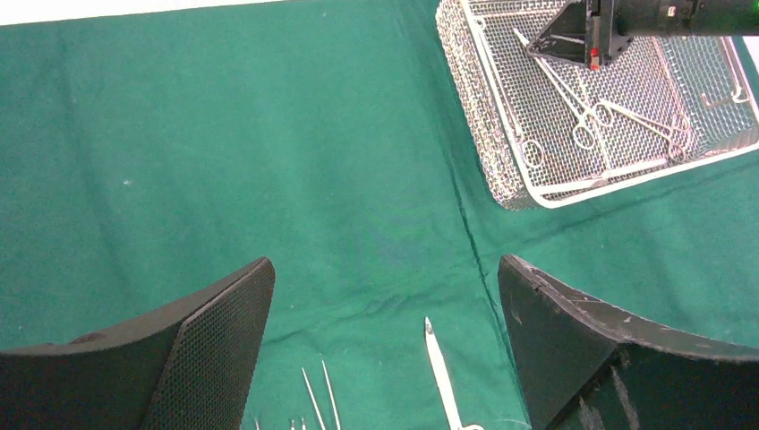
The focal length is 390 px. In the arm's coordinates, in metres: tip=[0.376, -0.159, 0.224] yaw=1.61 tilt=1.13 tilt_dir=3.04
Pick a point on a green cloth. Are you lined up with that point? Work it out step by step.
Green cloth: at (227, 134)
Spot straight below the gripper: (322, 289)
Gap right in the image ≈ -0.090 m
Gap up in the image ≈ 0.133 m
Image right, in the arm's axes = (cos(yaw), sin(yaw)) = (cos(1.61), sin(1.61)) = (-0.039, 0.999)
Image up, in the arm's axes = (-sin(yaw), cos(yaw)) = (-0.999, -0.039)
Move = gap right × image right + gap up × image up = -0.090 × (-0.039, 0.999) + 0.133 × (-0.999, -0.039) = (-0.129, -0.095) m
New position = tip + move = (0.376, -0.159) + (-0.129, -0.095) = (0.247, -0.254) m
Distance to move = √((-0.129)² + (-0.095)²) = 0.160 m
Lined up (within 0.02 m)? 0.160 ≥ 0.02, so no
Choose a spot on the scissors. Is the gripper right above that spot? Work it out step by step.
Scissors: at (433, 348)
Spot straight below the gripper: (322, 289)
Gap right in the image ≈ 0.105 m
Gap up in the image ≈ -0.052 m
Image right, in the arm's axes = (cos(yaw), sin(yaw)) = (cos(1.61), sin(1.61)) = (-0.039, 0.999)
Image up, in the arm's axes = (-sin(yaw), cos(yaw)) = (-0.999, -0.039)
Move = gap right × image right + gap up × image up = 0.105 × (-0.039, 0.999) + (-0.052) × (-0.999, -0.039) = (0.048, 0.107) m
New position = tip + move = (0.376, -0.159) + (0.048, 0.107) = (0.424, -0.052) m
Distance to move = √(0.048² + 0.107²) = 0.117 m
Lined up (within 0.02 m)? 0.117 ≥ 0.02, so no
